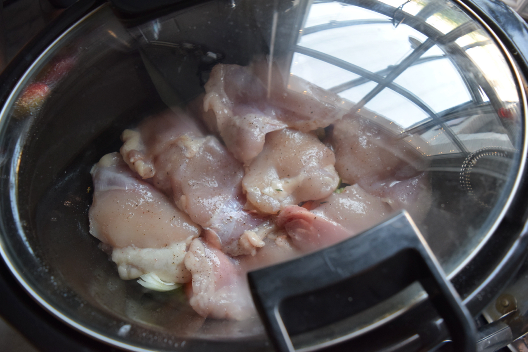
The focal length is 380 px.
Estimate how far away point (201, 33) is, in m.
0.263
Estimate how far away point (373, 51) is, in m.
0.250
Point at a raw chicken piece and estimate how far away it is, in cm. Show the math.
Position in the image: (263, 108)
Endpoints: (203, 106), (349, 106)
Apparent span = 349 - 203 = 146 px
Real span ≈ 10.4 cm
Depth = focal length * real span / apparent span = 380 * 10.4 / 146 = 27.1 cm
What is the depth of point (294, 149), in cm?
28.0
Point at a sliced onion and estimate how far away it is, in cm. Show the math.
Position in the image: (156, 282)
Endpoints: (138, 279), (177, 287)
Apparent span = sqrt((177 - 138)^2 + (287 - 279)^2) = 40 px
Real span ≈ 2.7 cm
Depth = focal length * real span / apparent span = 380 * 2.7 / 40 = 25.6 cm
